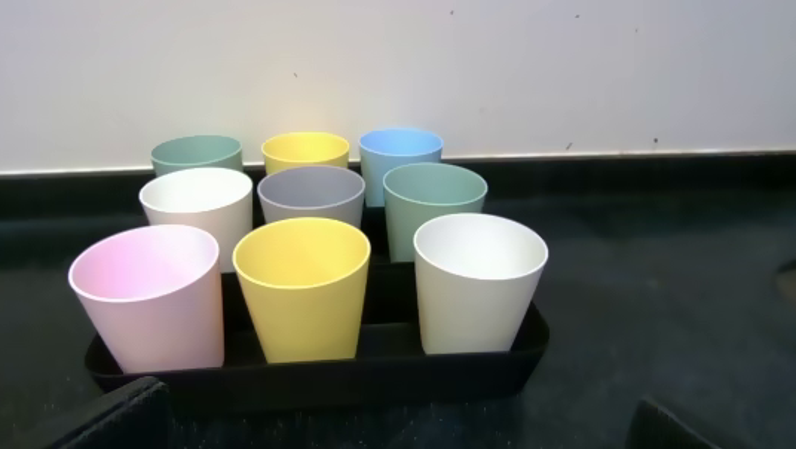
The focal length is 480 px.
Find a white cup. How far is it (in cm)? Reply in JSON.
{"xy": [481, 254], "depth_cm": 29.5}
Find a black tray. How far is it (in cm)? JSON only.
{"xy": [392, 373], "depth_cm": 27.7}
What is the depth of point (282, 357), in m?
0.274
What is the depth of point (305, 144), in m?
0.410
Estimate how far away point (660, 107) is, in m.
0.486
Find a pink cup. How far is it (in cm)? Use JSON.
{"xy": [144, 275], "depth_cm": 28.1}
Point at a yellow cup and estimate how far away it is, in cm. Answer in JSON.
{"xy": [300, 257], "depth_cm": 29.9}
